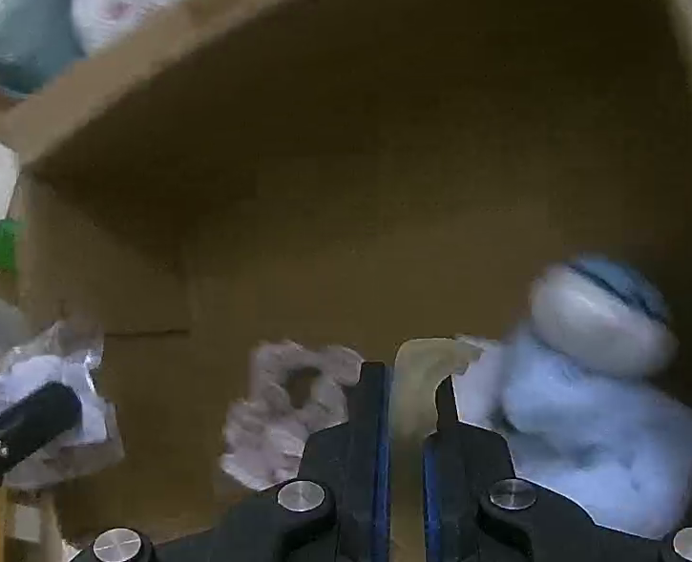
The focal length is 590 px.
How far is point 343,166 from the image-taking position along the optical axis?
0.268m

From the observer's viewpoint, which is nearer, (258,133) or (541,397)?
(541,397)

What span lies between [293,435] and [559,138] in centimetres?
15.5

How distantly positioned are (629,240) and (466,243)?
65 millimetres

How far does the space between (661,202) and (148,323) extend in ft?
0.837

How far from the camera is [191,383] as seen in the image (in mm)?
322

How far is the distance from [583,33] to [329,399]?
0.570 feet

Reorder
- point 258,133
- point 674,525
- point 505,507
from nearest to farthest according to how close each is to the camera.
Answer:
point 505,507 → point 674,525 → point 258,133

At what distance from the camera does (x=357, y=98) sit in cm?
23.0

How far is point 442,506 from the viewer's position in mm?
81

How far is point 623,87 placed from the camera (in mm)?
190

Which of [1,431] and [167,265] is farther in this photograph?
[167,265]

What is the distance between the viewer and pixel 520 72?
215mm

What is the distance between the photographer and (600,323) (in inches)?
5.62

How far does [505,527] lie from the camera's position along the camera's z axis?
0.243 feet

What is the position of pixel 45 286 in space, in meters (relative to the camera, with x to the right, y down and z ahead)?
(-0.146, 0.005, 0.259)

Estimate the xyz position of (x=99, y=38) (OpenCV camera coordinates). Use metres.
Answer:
(-0.275, -0.256, 0.562)

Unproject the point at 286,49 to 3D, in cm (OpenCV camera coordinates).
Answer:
(-2.1, -7.6, 18.4)

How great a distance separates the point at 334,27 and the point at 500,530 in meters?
0.154

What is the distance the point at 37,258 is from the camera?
0.257m

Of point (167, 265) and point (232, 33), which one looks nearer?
point (232, 33)

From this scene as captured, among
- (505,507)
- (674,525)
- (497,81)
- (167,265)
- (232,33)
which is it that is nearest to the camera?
(505,507)

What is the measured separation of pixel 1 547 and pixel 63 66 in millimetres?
1293
